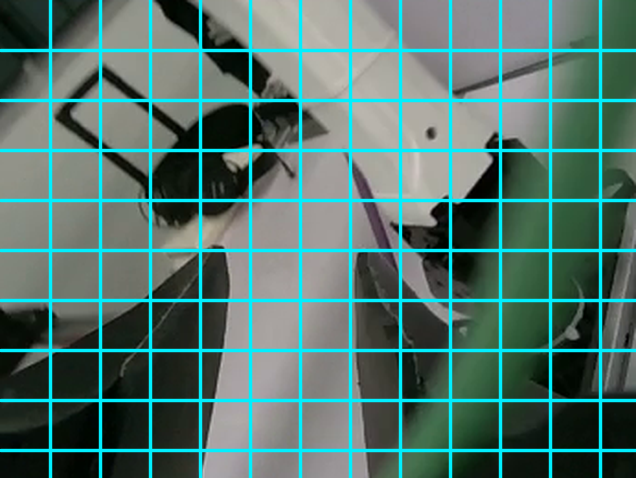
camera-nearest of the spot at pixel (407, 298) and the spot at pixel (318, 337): spot at pixel (407, 298)
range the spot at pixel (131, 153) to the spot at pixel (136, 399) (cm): 242.4
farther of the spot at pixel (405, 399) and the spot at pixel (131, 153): spot at pixel (131, 153)
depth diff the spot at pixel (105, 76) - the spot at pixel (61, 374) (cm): 162.6
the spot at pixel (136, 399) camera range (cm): 7.8
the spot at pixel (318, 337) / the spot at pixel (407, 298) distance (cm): 52.8
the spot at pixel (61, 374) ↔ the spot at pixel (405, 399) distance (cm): 4.0
